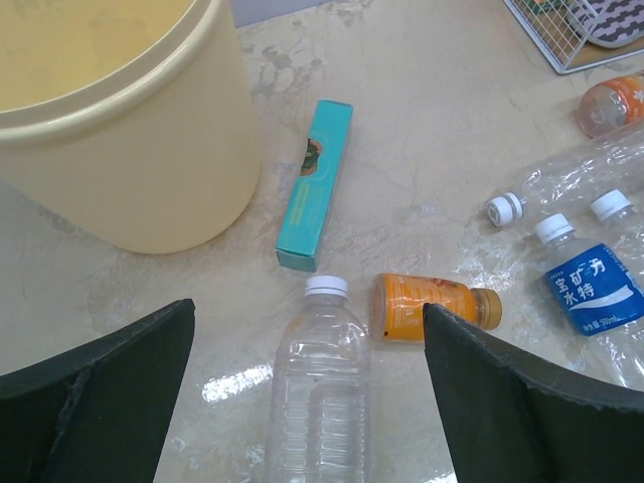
[INFO] fingertips nearer the pale yellow bin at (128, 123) or the teal box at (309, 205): pale yellow bin
[INFO] gap fingertips the orange bottle at (398, 299) (centimetres): 20.8
